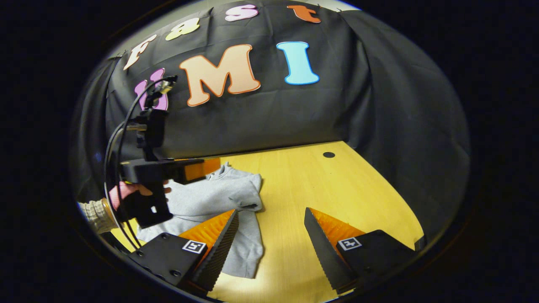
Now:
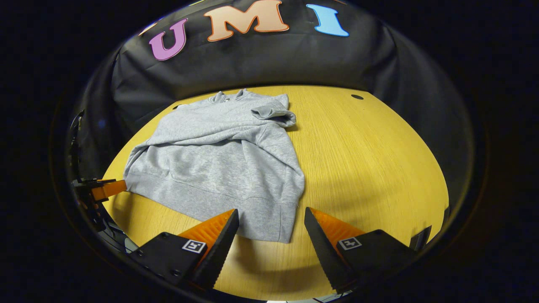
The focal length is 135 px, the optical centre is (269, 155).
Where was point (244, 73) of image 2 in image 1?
[225, 142]
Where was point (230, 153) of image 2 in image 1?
hidden
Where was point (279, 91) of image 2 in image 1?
[255, 165]
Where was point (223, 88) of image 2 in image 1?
[209, 154]
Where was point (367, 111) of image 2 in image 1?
[333, 172]
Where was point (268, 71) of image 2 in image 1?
[245, 139]
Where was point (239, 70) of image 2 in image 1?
[221, 138]
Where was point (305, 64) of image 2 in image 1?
[278, 128]
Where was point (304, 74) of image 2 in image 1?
[278, 138]
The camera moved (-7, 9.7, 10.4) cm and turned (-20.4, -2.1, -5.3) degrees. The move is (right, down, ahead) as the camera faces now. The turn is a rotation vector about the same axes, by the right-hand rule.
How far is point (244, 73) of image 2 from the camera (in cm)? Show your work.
Same point in image 1: (225, 142)
Lens distortion: too large to triangulate
Depth by eye ≈ 50.7 cm
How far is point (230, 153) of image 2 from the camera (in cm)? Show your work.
Same point in image 1: hidden, so can't triangulate
Depth by eye ≈ 22.8 cm
